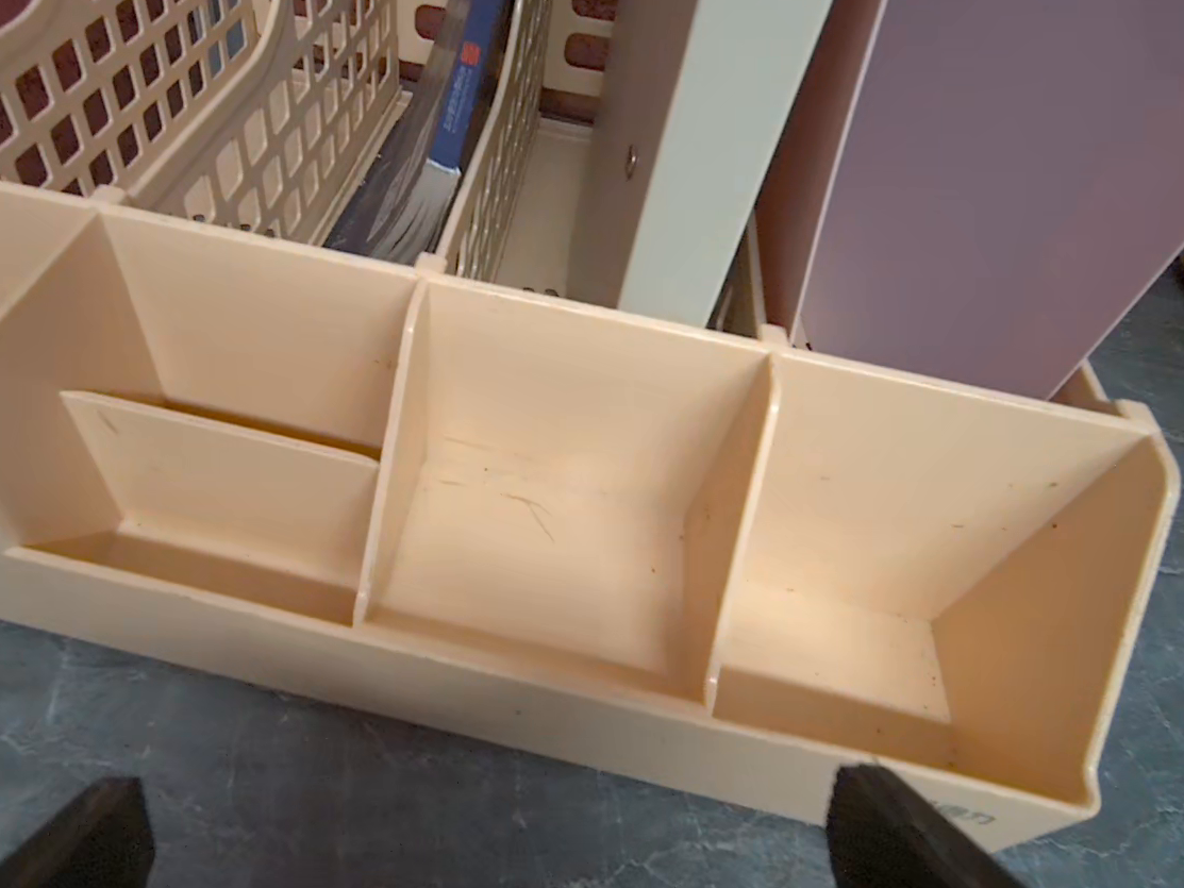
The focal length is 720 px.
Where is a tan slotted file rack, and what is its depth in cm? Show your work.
Pixel: (250, 652)
Edges: (294, 694), (374, 263)
Apparent size = √((374 - 294)² + (694 - 263)²) = 438 px
Physical size ≈ 10.5 cm
Depth = focal length × physical size / apparent size = 720 × 10.5 / 438 = 17.3 cm
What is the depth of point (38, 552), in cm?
16.5
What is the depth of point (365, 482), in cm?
16.5
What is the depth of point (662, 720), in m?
0.155
